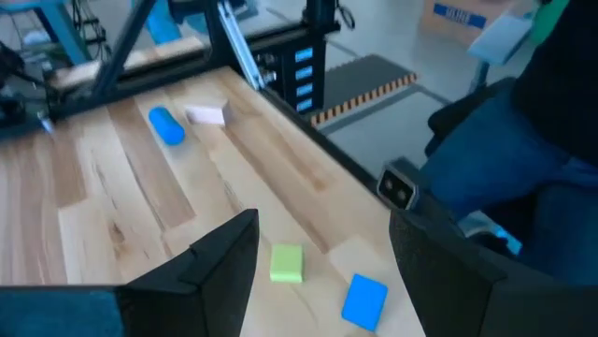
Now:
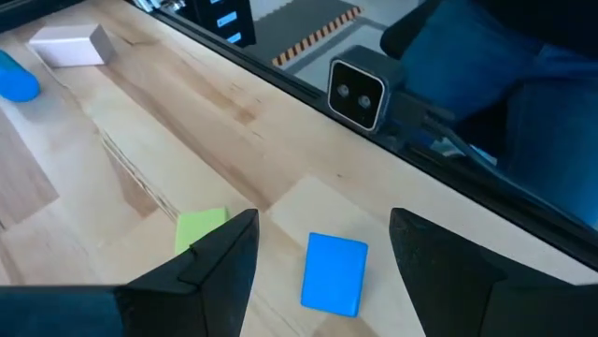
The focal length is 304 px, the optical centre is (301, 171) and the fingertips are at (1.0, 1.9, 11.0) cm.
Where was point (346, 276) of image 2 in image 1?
[372, 304]
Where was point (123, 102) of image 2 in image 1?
[237, 158]
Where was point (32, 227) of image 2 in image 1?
[181, 233]
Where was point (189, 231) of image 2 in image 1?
[279, 259]
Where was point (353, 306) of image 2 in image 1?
[373, 324]
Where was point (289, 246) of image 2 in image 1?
[338, 280]
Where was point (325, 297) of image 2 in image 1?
[357, 314]
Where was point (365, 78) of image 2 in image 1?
[403, 183]
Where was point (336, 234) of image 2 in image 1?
[370, 277]
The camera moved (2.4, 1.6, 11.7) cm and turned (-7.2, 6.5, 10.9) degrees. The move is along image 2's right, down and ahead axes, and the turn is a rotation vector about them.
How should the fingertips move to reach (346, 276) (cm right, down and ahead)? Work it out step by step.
Same point in image 1: (372, 304)
Lens distortion: small
Corrected for the turn = (372, 304) rotated by (7.2, -6.5, -10.9) degrees = (353, 247)
Disparity in y = 247 - 276 = -29 px
Pixels from centre = 247 - 171 = 76 px
Depth = (focal length * move down - pixels from centre * move ahead) / disparity = (304 * 1.6 - 76 * 11.7) / (-29) = (486.4 - 889.2) / (-29) = -402.8 / (-29) = 13.9 cm
Right of the camera = (x - centre x) * depth / focal length = (346 - 301) * 13.9 / 304 = 2.1 cm
Down from the camera = (y - centre y) * depth / focal length = (276 - 171) * 13.9 / 304 = 4.8 cm
Offset = (right, down, depth) - fingertips = (2.1, 4.8, 13.9) - (1.0, 1.9, 11.0) = (1.1, 2.9, 2.9) cm
Would the fingertips close on that exact spot? no
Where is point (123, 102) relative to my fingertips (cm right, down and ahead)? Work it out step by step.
Same point in image 1: (237, 158)
Lens distortion: small
Corrected for the turn = (237, 158) rotated by (7.2, -6.5, -10.9) degrees = (194, 135)
Disparity in x = 194 - 123 = 71 px
Pixels from centre = 194 - 301 = -107 px
Depth = (focal length * move right - pixels from centre * move ahead) / disparity = (304 * 2.4 - (-107) * 11.7) / 71 = (729.6 - (-1251.9)) / 71 = 1981.5 / 71 = 27.9 cm
Right of the camera ≈ -16.5 cm
Down from the camera ≈ -6.4 cm
Offset = (right, down, depth) - fingertips = (-16.5, -6.4, 27.9) - (1.0, 1.9, 11.0) = (-17.5, -8.3, 16.9) cm
Would the fingertips close on that exact spot? no
